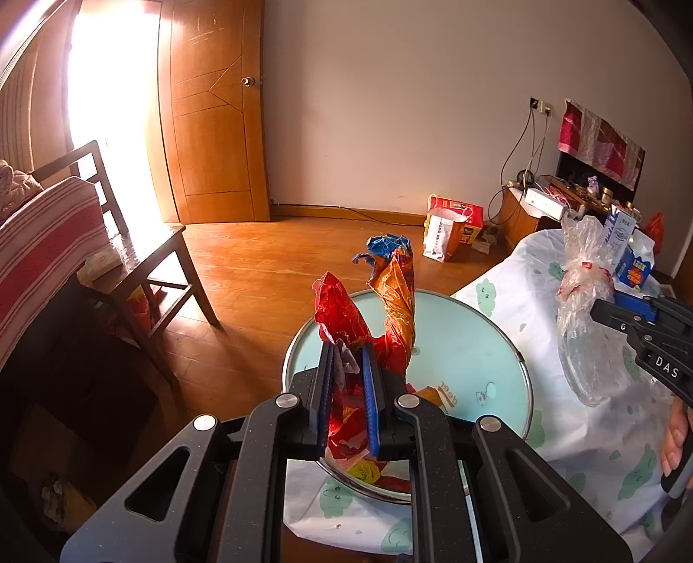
| pixel of the wooden floor | (269, 277) |
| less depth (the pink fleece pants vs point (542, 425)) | not in this picture |
